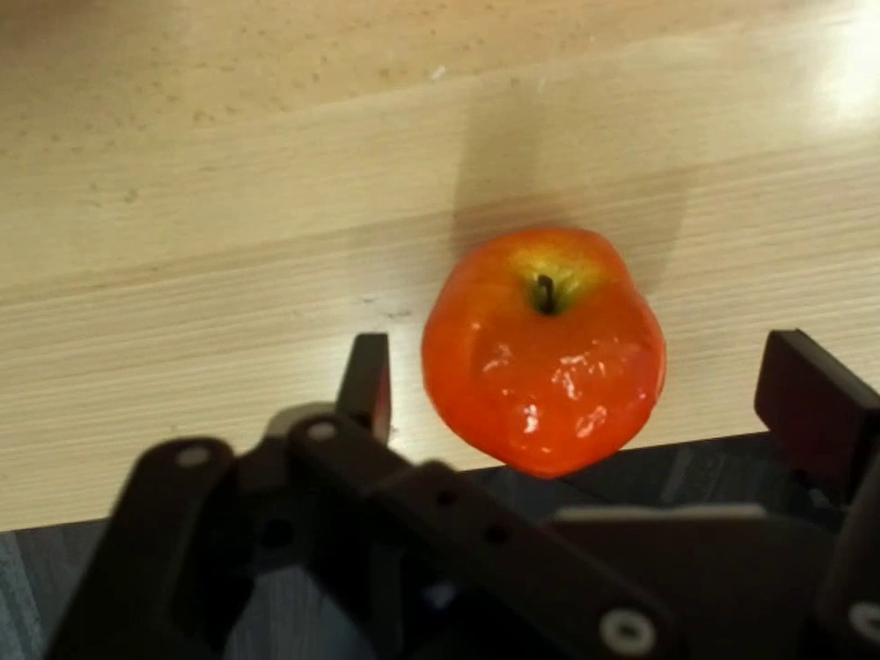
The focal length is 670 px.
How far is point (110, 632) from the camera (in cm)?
7.3
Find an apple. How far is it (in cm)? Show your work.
Position in the image: (542, 337)
Opposite edges: (478, 247), (601, 458)
Apparent size = √((601 - 478)² + (458 - 247)²) = 244 px
Physical size ≈ 7.6 cm
Distance = focal length · physical size / apparent size = 670 · 7.6 / 244 = 20.9 cm
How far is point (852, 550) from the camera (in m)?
0.077
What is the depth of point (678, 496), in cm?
149.8
